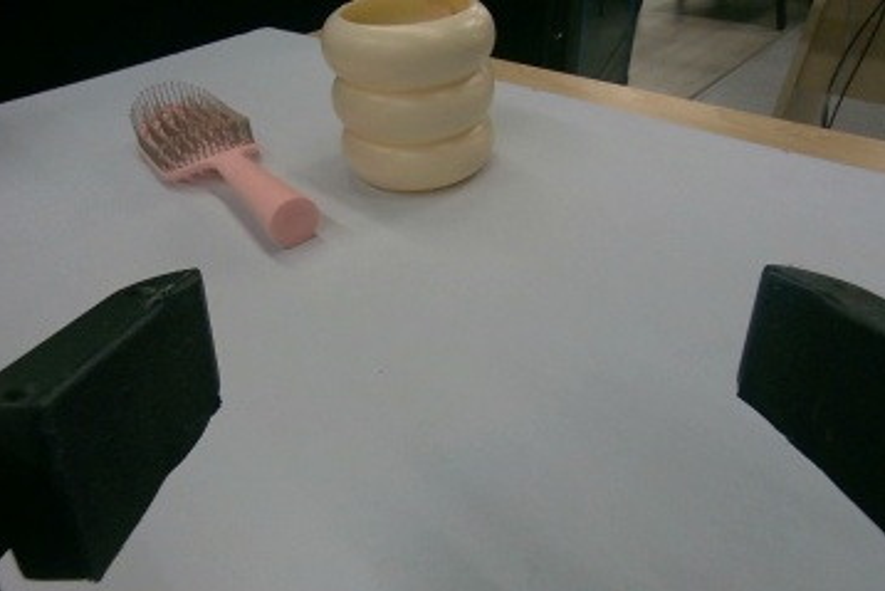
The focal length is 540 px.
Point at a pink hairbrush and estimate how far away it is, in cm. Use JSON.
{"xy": [191, 129], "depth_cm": 38.7}
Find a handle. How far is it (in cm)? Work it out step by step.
Pixel: (285, 211)
Endpoints: (253, 208), (281, 180)
Span in the image = sqrt((281 - 253)**2 + (208 - 180)**2) = 40 px
Actual span ~ 2.2 cm
Distance = focal length * actual span / span in the image = 540 * 2.2 / 40 = 29.7 cm
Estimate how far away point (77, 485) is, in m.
0.057
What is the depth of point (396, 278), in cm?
28.1
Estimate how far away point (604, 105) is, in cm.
43.2
